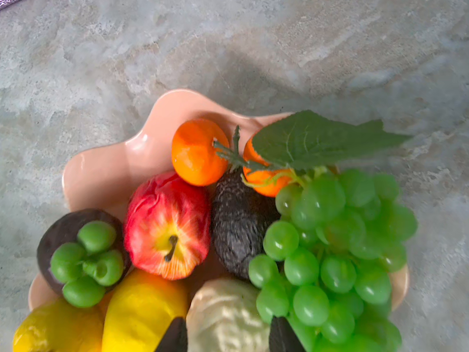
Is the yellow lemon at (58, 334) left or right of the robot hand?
left
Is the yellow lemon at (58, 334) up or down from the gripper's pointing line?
down
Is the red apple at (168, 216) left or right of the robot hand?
left
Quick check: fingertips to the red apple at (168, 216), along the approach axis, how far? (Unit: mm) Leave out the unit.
88
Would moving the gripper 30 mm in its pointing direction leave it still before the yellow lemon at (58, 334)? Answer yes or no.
yes
